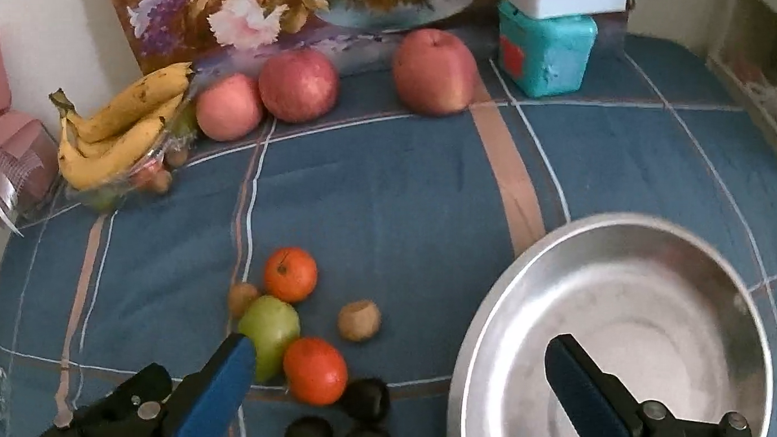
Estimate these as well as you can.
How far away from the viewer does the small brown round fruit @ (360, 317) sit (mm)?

about 193 mm

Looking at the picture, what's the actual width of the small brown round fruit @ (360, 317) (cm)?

about 2.5 cm

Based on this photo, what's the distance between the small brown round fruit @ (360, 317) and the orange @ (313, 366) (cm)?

about 3.9 cm

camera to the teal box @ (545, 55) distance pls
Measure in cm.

about 25.2 cm

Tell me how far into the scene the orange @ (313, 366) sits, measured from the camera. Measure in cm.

about 16.9 cm

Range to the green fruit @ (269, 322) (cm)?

about 18.4 cm

